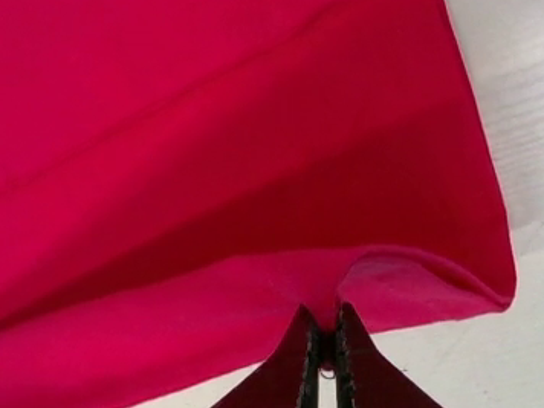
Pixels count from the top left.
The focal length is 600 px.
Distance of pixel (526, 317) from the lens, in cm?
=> 24.2 cm
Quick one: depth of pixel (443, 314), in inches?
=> 9.8 in
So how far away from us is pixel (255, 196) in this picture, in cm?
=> 24.6 cm
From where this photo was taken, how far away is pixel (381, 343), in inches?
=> 10.6 in
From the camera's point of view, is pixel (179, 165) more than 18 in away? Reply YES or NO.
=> NO
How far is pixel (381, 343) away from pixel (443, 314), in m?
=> 0.036 m
